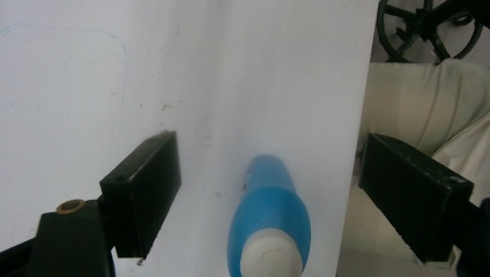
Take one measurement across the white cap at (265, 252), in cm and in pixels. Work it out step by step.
True span ~ 2.9 cm
Endpoints: (243, 252), (298, 252)
Apparent span = 298 - 243 = 55 px
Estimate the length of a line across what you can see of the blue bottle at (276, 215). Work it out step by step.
True span ~ 4.6 cm
Endpoints: (235, 215), (307, 215)
Apparent span = 307 - 235 = 72 px
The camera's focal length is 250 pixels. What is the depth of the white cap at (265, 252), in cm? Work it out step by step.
Depth = focal length * true span / apparent span = 250 * 2.9 / 55 = 13.2 cm
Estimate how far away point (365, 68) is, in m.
0.301
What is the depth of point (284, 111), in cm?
30.8
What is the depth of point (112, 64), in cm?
31.6
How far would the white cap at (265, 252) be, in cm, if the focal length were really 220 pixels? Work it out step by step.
Depth = focal length * true span / apparent span = 220 * 2.9 / 55 = 11.6 cm
